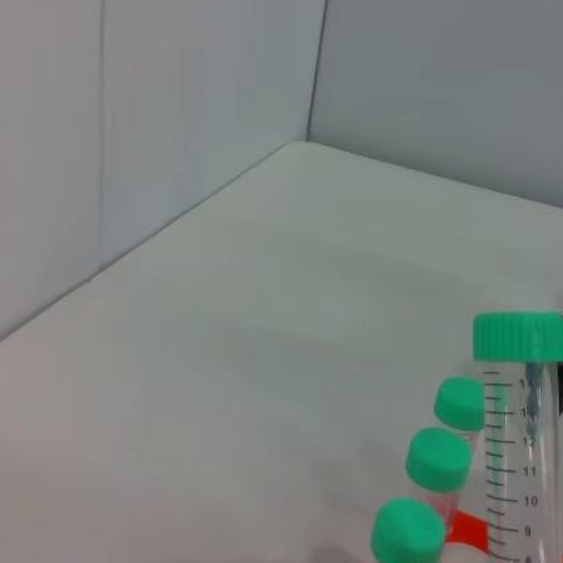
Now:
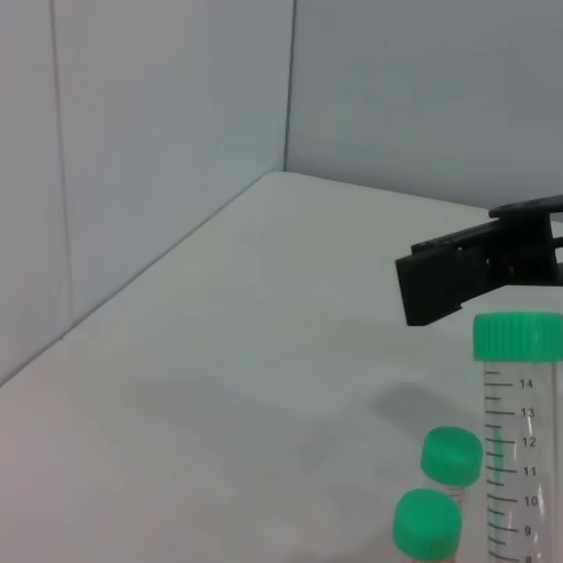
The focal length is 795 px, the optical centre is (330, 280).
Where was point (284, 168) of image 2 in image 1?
[307, 138]
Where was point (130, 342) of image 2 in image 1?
[153, 290]
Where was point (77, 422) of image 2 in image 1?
[102, 359]
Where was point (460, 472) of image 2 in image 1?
[469, 417]
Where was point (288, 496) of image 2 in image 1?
[298, 442]
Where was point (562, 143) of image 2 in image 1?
out of view
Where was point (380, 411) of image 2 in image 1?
[388, 373]
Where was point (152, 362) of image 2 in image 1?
[174, 310]
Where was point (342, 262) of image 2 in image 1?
[358, 232]
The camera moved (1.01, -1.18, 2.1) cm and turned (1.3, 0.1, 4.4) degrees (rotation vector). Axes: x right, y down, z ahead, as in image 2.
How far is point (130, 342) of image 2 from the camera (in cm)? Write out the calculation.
Same point in image 1: (153, 290)
Lens distortion: small
With the camera's turn undone = (153, 290) rotated by (-1.3, -0.1, -4.4) degrees = (153, 322)
Parallax in x = 153 - 130 = 23 px
Pixels from centre = 153 - 330 = -177 px
Depth = (focal length · move right - pixels from centre · move ahead) / parallax = (795 · 1.01 - (-177) · 2.1) / 23 = (802.95 - (-371.7)) / 23 = 1174.65 / 23 = 51.1 cm
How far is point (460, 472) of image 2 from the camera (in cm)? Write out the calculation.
Same point in image 1: (469, 417)
Lens distortion: small
With the camera's turn undone = (469, 417) rotated by (-1.3, -0.1, -4.4) degrees = (479, 425)
Parallax in y = 425 - 472 = -47 px
Pixels from centre = 425 - 280 = 145 px
Depth = (focal length · move down - pixels from centre · move ahead) / parallax = (795 · (-1.18) - 145 · 2.1) / (-47) = (-938.1 - 304.5) / (-47) = -1242.6 / (-47) = 26.4 cm
